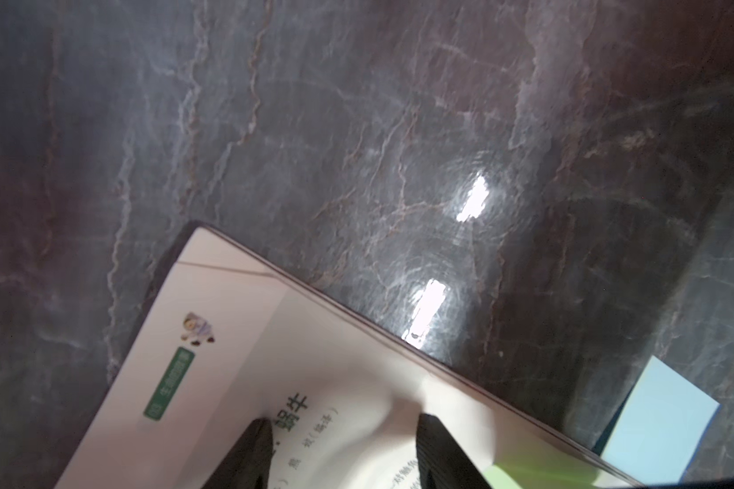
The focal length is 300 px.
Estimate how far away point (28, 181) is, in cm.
7.7
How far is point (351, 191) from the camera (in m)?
0.093
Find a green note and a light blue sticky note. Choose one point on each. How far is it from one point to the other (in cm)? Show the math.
Green note: pixel (534, 481), depth ≈ 12.0 cm
Light blue sticky note: pixel (658, 422), depth ≈ 13.3 cm
Offset across the image ≈ 6.7 cm
Depth offset = 13.3 − 12.0 = 1.3 cm
Distance = √(offset across the image² + depth offset²) = √(6.7² + 1.3²) = 6.8 cm
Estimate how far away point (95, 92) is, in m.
0.077
